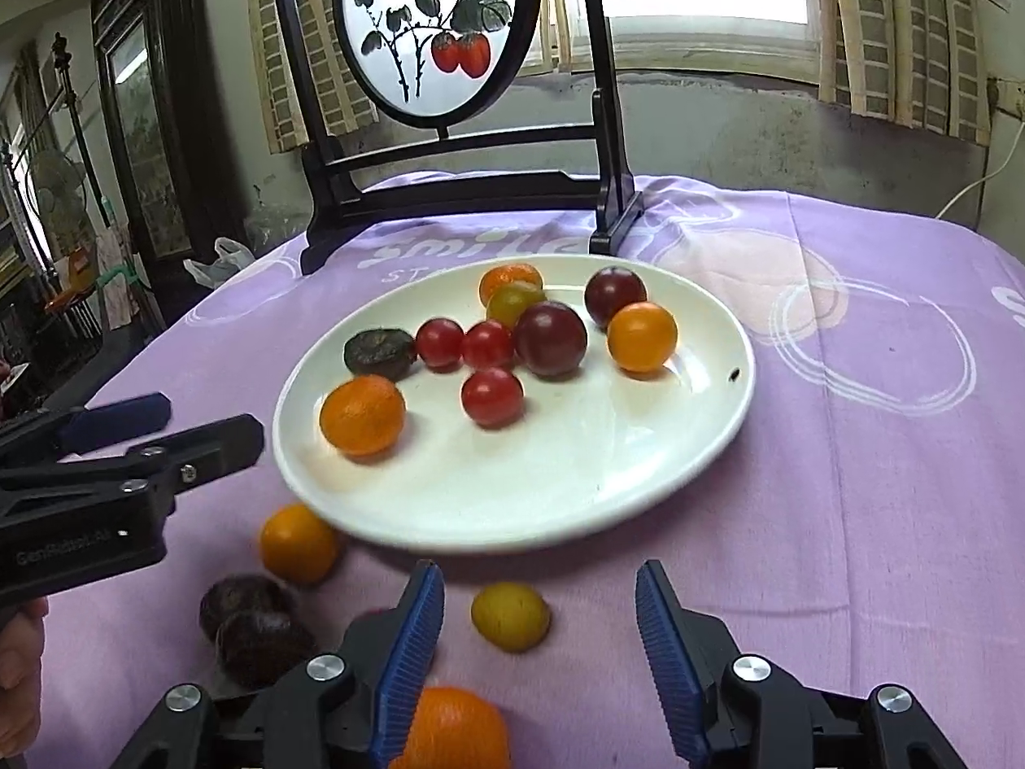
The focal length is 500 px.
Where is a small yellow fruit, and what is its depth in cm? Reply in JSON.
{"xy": [508, 613], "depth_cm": 16.6}
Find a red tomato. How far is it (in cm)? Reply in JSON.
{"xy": [490, 393], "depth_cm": 24.3}
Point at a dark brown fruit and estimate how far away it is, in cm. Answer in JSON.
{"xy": [233, 595], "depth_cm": 18.2}
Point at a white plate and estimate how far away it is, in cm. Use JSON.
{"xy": [604, 444], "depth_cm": 23.6}
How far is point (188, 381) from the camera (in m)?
0.359
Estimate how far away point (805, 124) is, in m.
0.735
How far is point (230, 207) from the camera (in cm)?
126.8
